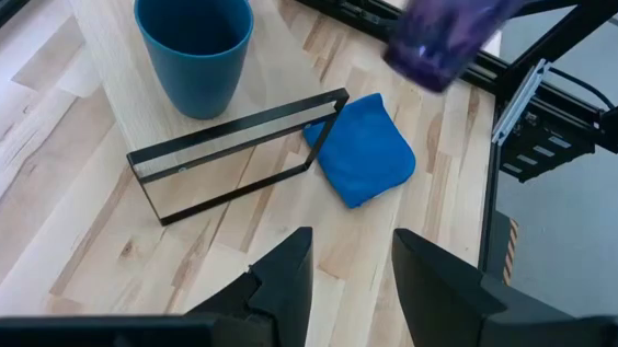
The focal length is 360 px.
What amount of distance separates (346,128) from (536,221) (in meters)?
1.528

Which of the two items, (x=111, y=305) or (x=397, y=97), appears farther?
(x=397, y=97)

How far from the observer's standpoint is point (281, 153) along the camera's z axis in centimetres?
50.3

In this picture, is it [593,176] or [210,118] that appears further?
[593,176]

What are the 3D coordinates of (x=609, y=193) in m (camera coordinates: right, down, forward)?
(1.619, 0.106, 1.829)

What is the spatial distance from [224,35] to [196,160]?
107 millimetres

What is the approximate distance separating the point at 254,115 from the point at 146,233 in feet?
0.711

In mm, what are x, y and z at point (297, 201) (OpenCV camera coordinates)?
(-15, 39, 480)

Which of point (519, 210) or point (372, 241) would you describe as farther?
point (519, 210)

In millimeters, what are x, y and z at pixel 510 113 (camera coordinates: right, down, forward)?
(348, -104, 601)

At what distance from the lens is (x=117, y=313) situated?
38.0cm

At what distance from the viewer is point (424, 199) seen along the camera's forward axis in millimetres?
532

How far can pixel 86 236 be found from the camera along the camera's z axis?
401mm

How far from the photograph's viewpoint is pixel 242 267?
42.9 centimetres

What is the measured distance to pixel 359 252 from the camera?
1.553 ft

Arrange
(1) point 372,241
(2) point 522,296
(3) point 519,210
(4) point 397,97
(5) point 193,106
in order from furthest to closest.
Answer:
(3) point 519,210
(4) point 397,97
(1) point 372,241
(5) point 193,106
(2) point 522,296

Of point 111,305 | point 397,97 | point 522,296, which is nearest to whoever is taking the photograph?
point 522,296

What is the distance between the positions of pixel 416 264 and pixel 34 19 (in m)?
0.608

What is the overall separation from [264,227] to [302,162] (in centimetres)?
10.9

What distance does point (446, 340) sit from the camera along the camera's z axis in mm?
69

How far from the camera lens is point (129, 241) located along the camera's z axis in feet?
1.347

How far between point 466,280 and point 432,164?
52.0 cm

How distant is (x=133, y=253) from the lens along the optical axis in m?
0.406
